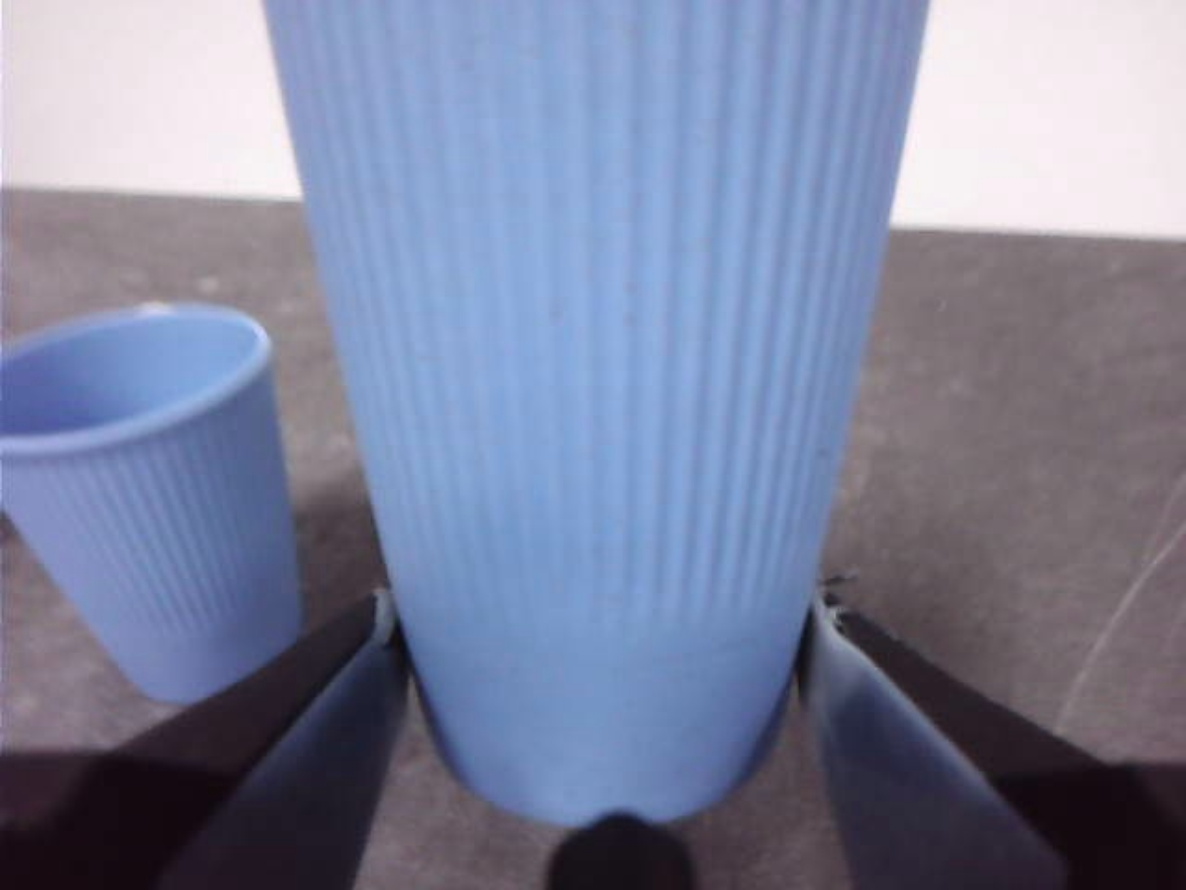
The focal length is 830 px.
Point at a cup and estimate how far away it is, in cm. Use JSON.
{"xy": [145, 490], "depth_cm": 21.3}
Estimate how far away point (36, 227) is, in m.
0.717
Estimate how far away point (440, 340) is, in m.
0.074
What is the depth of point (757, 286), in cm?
7.1
